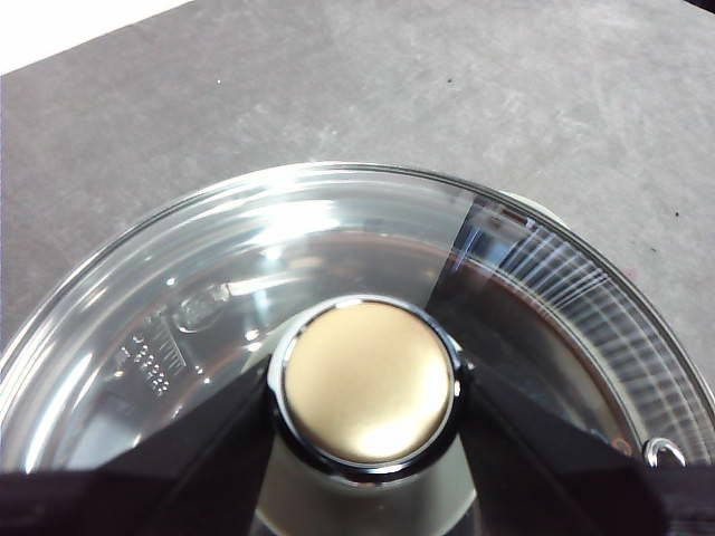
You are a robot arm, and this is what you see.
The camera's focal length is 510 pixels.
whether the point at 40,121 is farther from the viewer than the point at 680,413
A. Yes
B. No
A
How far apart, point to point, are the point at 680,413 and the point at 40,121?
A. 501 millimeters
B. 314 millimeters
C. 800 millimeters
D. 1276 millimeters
A
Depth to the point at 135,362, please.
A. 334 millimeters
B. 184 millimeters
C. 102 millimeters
B
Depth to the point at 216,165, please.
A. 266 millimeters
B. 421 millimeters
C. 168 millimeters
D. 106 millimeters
B
